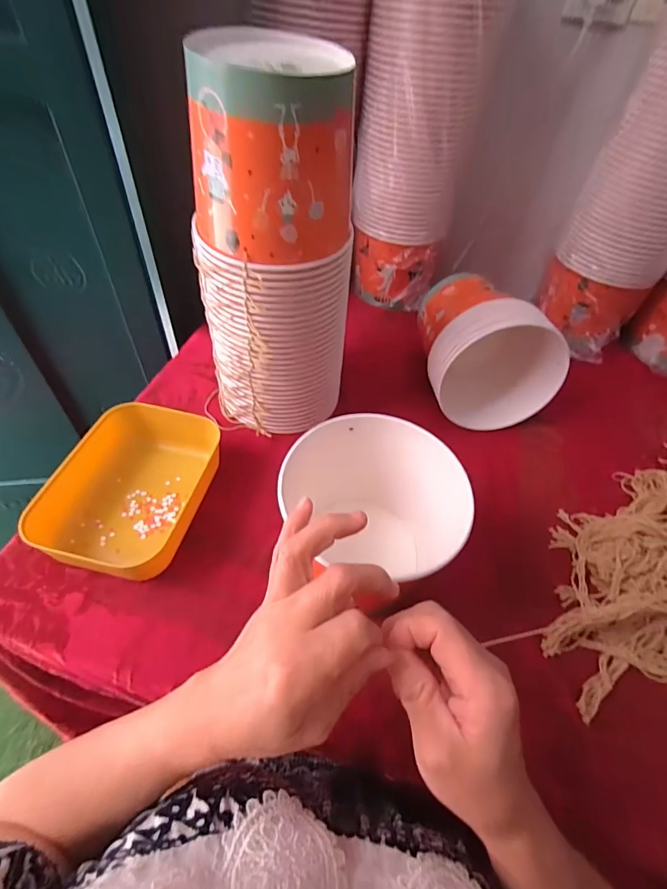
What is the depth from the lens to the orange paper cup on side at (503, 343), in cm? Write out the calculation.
Edges: (480, 277), (481, 431)
Real size across the view ≈ 21.5 cm
Size in the image = sqrt((481 - 480)^2 + (431 - 277)^2) = 154 px
Focal length ≈ 410 px
Distance from the camera = focal length * real size / size in the image = 410 * 21.5 / 154 = 57.2 cm
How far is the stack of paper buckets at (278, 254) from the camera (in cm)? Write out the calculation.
Edges: (268, 28), (268, 434)
Real size across the view ≈ 44.0 cm
Size in the image = 434 - 28 = 406 px
Distance from the camera = focal length * real size / size in the image = 410 * 44.0 / 406 = 44.4 cm
